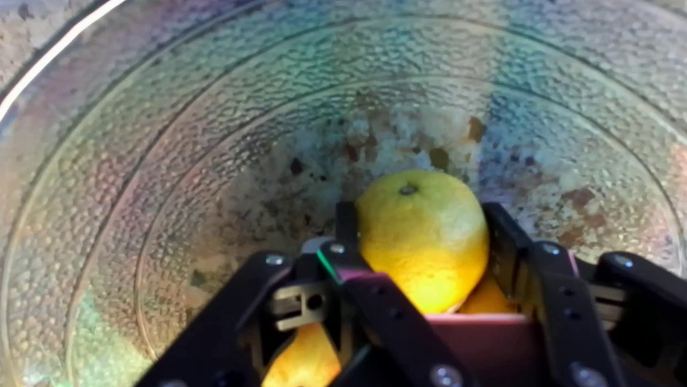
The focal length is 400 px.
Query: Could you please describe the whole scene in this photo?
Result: A black robotic gripper is holding a round, yellow-orange citrus fruit, with more orange-coloured fruit partly visible beneath it. Behind them is a large, clear, textured container with curved ridges. A speckled surface shows through it.
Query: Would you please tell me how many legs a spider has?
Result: A spider has eight legs.
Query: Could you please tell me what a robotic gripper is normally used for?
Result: It is normally used for grasping and moving objects.
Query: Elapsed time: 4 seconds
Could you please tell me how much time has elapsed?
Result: 4 seconds
Query: Please tell me the depth of the point at column 427, row 244 as seen from the camera. Tell me briefly.
Result: It's 0.141 m away.
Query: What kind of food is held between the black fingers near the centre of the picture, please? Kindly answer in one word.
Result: Fruit
